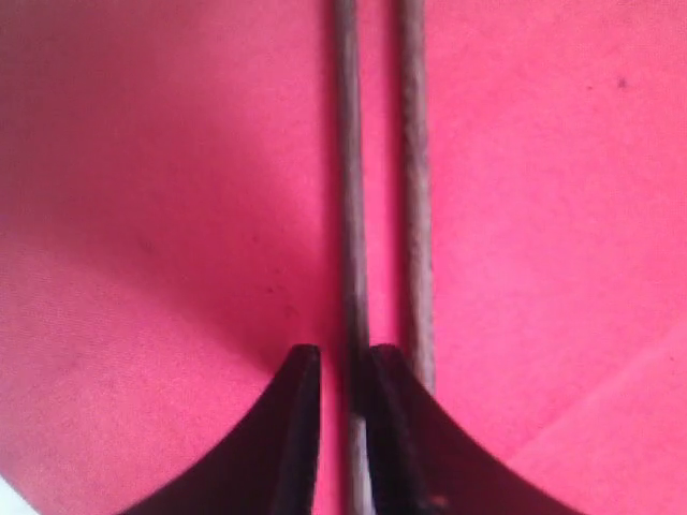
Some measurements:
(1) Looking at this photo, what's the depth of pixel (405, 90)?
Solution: Roughly 13.0 centimeters
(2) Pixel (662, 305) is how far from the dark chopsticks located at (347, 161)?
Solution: Roughly 9.0 centimeters
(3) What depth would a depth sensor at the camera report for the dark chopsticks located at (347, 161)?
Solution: Roughly 13.2 centimeters
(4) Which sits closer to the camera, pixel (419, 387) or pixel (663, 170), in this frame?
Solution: Pixel (419, 387)
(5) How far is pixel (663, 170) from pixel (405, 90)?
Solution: Roughly 6.8 centimeters
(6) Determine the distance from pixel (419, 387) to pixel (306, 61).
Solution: Roughly 8.0 centimeters
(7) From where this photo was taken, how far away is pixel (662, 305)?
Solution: Roughly 13.9 centimeters
